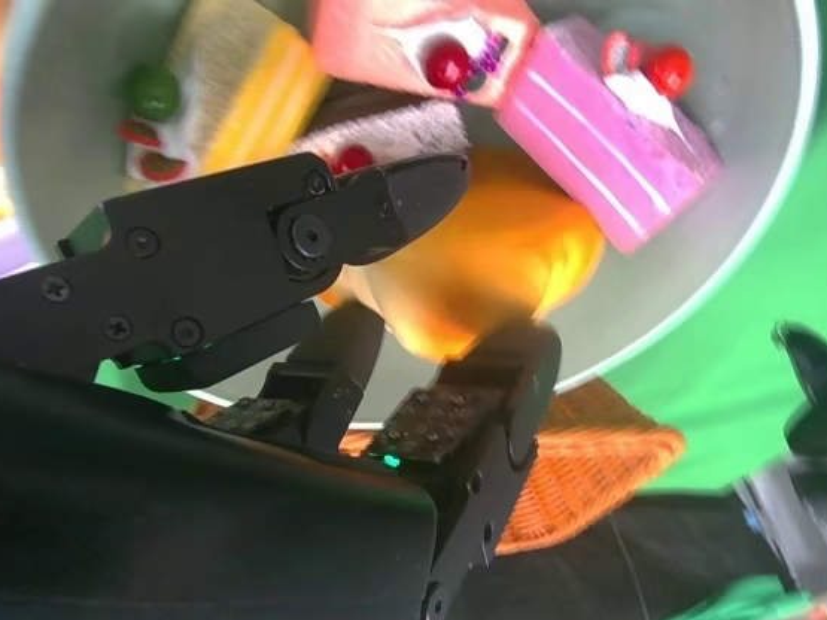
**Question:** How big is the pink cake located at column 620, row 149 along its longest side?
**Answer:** Around 6.6 centimetres, longest side.

